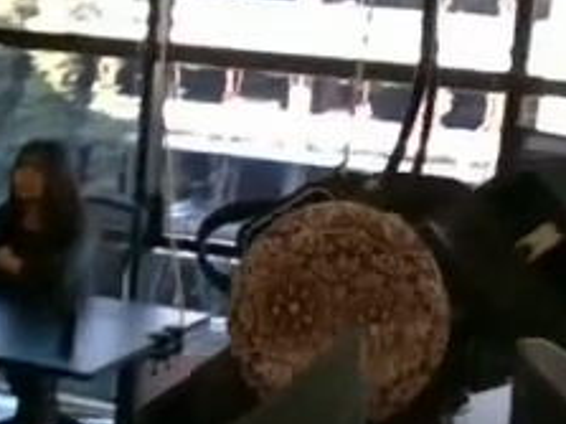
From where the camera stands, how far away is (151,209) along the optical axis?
3824mm

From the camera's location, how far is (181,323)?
272.4 centimetres

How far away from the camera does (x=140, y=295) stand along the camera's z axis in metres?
3.837

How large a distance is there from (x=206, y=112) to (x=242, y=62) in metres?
0.279

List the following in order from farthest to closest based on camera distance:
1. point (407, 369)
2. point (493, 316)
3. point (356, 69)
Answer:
1. point (356, 69)
2. point (493, 316)
3. point (407, 369)

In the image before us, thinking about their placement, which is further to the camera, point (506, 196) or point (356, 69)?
point (356, 69)

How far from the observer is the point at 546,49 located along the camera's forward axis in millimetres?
3359

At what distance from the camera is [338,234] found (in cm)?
22.1

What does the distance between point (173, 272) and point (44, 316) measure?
3.808 feet

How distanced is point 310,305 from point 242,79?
352.4 centimetres

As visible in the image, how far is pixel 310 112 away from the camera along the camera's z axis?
3629 millimetres

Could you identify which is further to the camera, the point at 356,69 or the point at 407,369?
the point at 356,69

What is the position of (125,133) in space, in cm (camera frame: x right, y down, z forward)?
(-71.0, -35.8, 385.4)

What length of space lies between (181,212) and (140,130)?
1.351 feet

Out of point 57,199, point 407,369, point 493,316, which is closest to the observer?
point 407,369

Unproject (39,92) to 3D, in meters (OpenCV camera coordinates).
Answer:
(-1.115, -0.550, 3.928)

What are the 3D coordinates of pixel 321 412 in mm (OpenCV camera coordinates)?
(4, 20, 80)

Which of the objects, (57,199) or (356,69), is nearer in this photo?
(57,199)

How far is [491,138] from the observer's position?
11.369ft

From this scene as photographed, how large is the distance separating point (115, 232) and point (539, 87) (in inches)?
78.57

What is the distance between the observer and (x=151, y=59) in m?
3.777

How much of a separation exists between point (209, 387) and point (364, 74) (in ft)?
10.888

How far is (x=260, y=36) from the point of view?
363.8 centimetres
